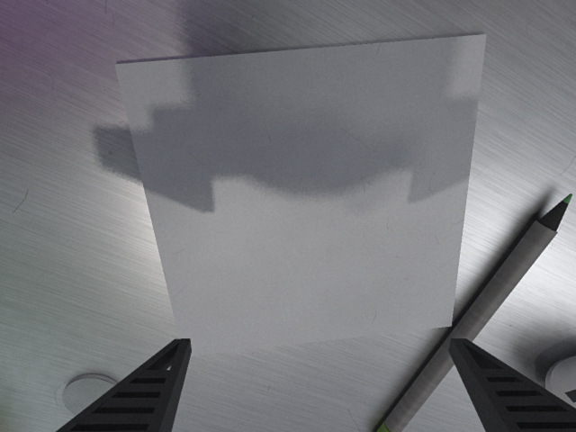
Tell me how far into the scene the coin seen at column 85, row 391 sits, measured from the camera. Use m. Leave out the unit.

0.162

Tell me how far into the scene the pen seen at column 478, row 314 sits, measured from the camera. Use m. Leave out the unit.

0.157

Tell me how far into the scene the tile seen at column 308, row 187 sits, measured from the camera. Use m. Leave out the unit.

0.134

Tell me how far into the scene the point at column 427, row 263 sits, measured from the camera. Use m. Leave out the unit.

0.151

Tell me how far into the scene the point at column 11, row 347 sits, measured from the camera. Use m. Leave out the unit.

0.153

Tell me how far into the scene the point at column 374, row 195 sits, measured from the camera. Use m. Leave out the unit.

0.138

